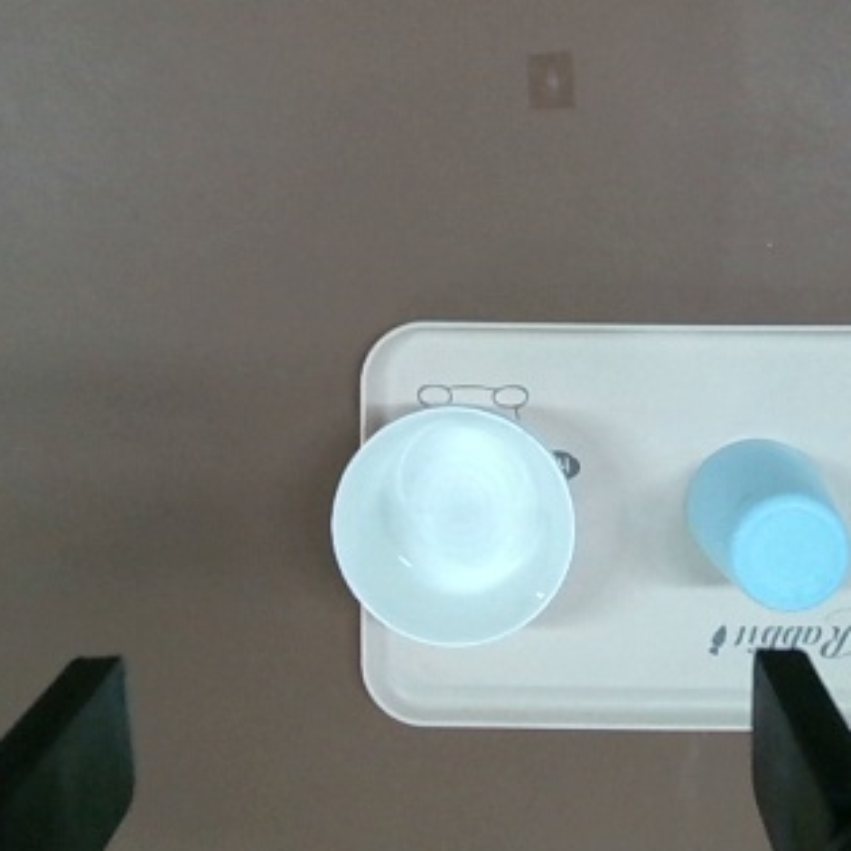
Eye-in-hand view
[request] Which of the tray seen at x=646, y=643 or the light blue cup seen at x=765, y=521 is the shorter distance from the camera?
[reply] The light blue cup, it seems.
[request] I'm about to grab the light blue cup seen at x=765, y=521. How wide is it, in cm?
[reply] I'd put it at 6.6 cm.
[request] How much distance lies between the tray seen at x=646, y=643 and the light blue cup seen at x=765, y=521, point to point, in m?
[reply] That's roughly 0.132 m.
